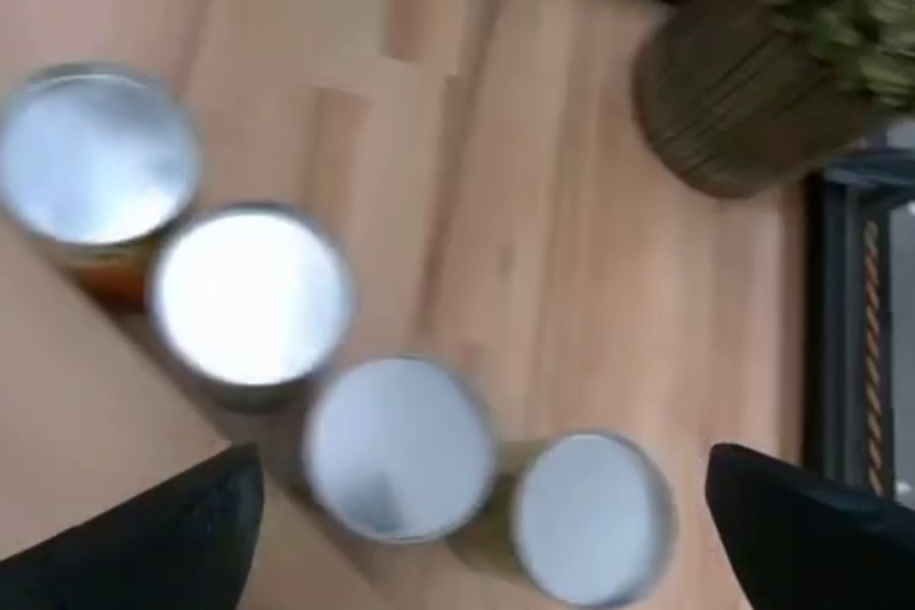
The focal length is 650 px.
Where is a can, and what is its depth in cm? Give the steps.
Pixel: (90, 161)
Opposite edges: (47, 250), (134, 72)
Span in the image = sqrt((134 - 47)^2 + (250 - 72)^2) = 198 px
Actual span: about 7.6 cm
Depth = focal length * actual span / span in the image = 650 * 7.6 / 198 = 24.9 cm
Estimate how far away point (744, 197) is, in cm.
40.7
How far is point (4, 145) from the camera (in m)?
0.223
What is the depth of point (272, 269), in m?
0.241
